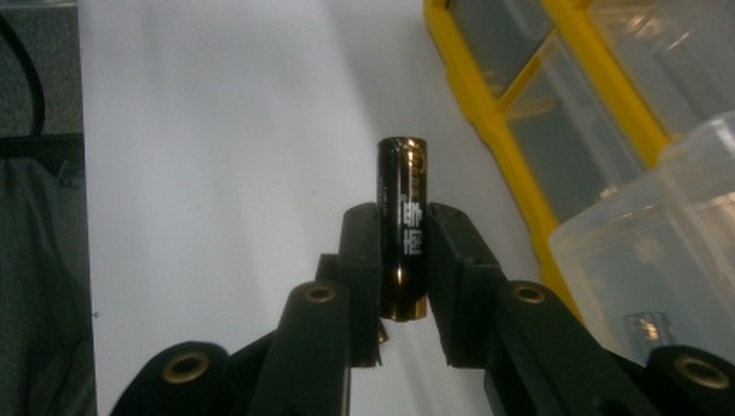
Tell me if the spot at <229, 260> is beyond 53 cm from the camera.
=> no
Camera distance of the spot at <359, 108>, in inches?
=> The camera is 12 in from the spot at <359, 108>.
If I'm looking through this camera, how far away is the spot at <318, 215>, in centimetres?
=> It's about 26 cm away.
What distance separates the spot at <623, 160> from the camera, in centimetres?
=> The depth is 20 cm.
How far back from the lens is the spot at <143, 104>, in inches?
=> Close to 11 in.
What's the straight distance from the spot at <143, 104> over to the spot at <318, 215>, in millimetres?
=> Roughly 151 mm.
